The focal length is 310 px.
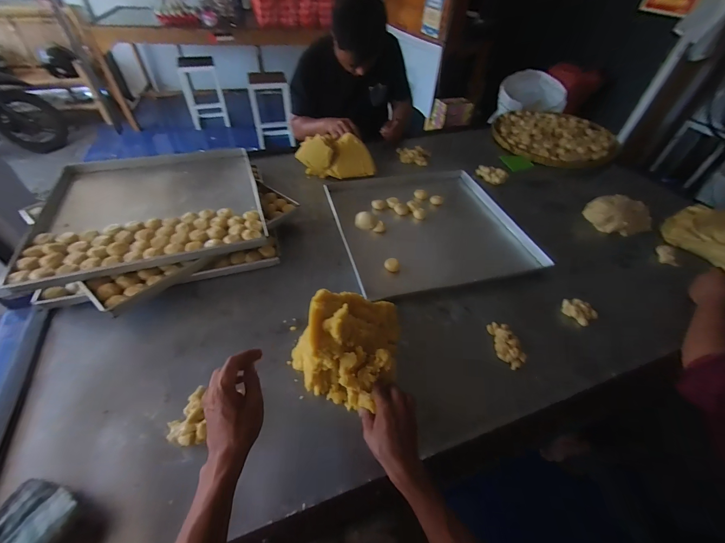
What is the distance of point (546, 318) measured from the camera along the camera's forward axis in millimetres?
632

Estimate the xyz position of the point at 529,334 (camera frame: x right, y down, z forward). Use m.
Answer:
(0.345, 0.130, 0.646)

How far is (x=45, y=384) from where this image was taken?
0.571m

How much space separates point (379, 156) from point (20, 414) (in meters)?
1.105

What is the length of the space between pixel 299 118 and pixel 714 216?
139.6 cm

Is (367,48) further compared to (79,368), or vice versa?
(367,48)

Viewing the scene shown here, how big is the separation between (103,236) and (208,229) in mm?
227

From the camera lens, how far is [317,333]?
1.777ft

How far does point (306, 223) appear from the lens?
2.899ft

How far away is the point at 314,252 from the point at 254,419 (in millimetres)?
480

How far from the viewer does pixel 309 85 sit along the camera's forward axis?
1207 millimetres

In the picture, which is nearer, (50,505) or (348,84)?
(50,505)

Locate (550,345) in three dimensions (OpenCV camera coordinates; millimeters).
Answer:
(369, 146, 613)

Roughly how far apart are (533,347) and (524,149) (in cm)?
92.7

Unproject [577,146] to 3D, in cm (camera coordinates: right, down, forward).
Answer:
(86.0, -50.2, 125.8)

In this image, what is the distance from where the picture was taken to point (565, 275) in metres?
0.764

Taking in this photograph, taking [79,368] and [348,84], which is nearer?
[79,368]

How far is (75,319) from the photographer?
2.156 feet

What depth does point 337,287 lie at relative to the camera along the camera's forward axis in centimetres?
73.4

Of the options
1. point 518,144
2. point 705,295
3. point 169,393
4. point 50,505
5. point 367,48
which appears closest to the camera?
point 50,505

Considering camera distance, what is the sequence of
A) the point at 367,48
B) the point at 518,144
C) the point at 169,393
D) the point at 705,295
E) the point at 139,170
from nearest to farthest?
the point at 169,393
the point at 705,295
the point at 139,170
the point at 367,48
the point at 518,144

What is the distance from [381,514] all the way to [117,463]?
1.416 feet

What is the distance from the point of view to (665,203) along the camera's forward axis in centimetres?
98.9
